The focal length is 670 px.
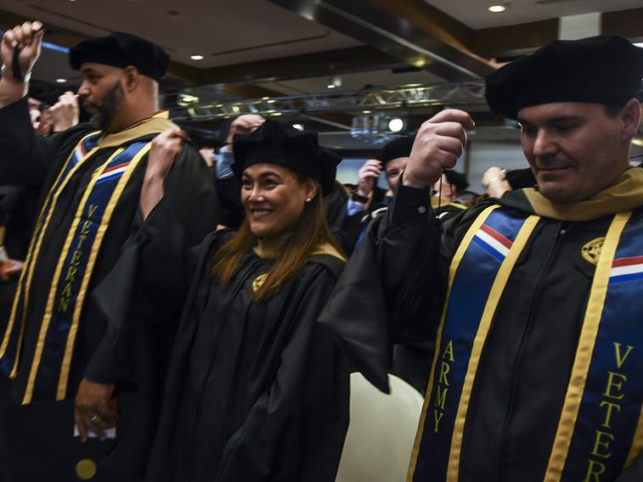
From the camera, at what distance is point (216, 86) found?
11.5 meters

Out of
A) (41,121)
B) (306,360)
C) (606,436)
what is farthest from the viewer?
(41,121)

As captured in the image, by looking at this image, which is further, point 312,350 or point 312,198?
point 312,198

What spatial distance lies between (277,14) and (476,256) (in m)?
7.45

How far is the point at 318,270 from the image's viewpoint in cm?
226

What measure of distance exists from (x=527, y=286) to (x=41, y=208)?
2492 mm

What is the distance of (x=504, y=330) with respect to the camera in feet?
5.10

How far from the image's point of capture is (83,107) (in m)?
3.04

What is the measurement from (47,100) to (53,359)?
2450 mm

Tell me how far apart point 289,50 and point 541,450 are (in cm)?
934

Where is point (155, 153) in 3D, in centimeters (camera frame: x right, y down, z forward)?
(-64, -34, 259)

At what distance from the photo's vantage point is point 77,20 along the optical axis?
9297mm

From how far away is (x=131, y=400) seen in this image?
2474mm

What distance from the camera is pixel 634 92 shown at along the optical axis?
153cm

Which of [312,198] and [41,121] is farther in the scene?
[41,121]

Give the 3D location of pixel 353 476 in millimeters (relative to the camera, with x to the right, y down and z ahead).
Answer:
(107, 779, 2211)

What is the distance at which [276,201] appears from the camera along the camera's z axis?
95.0 inches

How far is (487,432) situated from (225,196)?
2.26 m

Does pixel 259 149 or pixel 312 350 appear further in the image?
pixel 259 149

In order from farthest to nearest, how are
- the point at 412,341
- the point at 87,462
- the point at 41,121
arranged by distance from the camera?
1. the point at 41,121
2. the point at 87,462
3. the point at 412,341

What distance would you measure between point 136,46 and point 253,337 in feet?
5.09

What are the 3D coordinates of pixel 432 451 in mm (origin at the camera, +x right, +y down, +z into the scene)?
(268, 507, 1610)

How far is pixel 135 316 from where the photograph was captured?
245 centimetres
